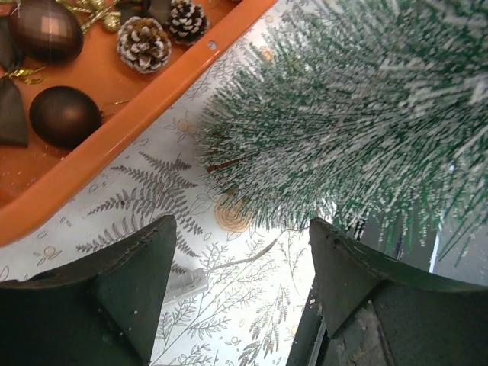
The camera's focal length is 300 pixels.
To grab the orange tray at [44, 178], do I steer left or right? Left
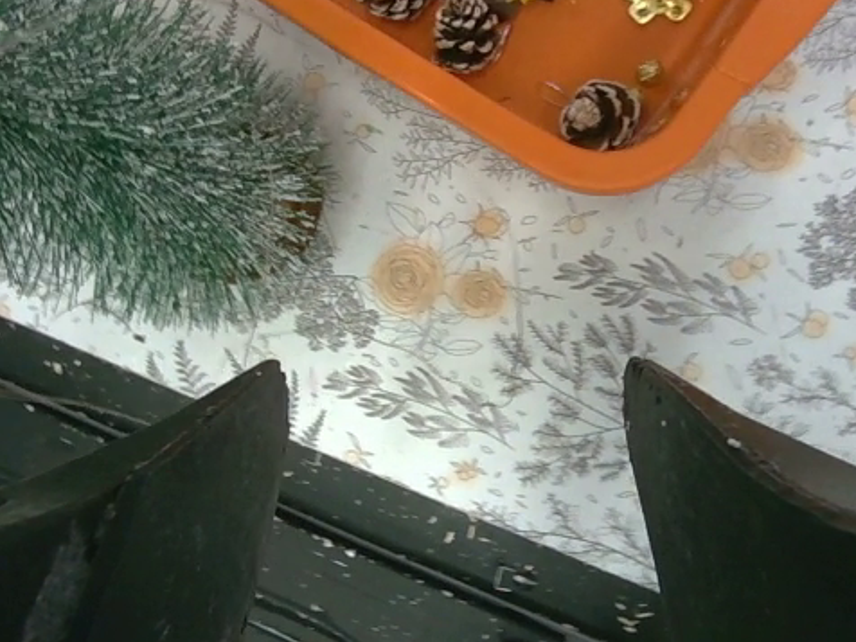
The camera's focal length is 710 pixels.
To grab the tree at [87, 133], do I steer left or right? Left
